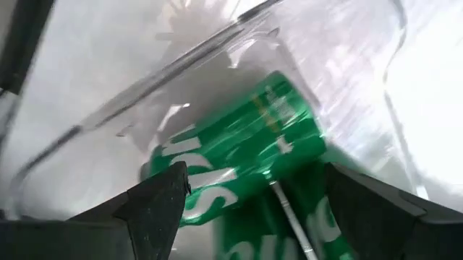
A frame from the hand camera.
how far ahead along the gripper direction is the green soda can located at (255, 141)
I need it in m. 0.031
